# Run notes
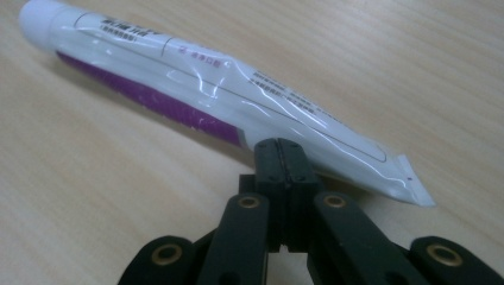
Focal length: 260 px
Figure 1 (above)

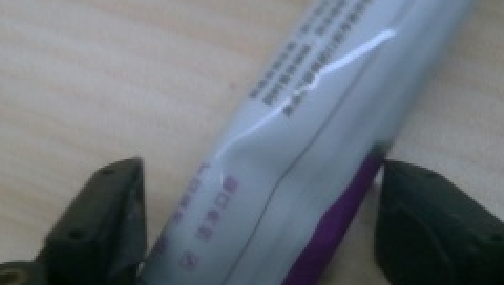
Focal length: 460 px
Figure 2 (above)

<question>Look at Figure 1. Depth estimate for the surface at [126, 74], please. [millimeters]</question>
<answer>125</answer>
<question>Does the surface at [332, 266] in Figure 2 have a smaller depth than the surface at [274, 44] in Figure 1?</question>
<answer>yep</answer>
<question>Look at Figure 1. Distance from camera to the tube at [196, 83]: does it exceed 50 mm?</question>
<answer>yep</answer>
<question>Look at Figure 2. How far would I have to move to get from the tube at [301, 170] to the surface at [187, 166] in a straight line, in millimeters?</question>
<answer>34</answer>
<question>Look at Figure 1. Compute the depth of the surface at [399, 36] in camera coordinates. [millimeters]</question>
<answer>161</answer>
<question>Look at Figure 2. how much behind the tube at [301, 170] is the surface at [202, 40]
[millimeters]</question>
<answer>26</answer>
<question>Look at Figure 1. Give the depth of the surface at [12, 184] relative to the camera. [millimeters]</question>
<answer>124</answer>
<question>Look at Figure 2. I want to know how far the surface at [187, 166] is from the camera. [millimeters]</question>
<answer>120</answer>
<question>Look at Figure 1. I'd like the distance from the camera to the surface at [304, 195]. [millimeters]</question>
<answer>75</answer>
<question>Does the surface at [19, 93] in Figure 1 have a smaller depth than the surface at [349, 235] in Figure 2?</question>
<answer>nope</answer>
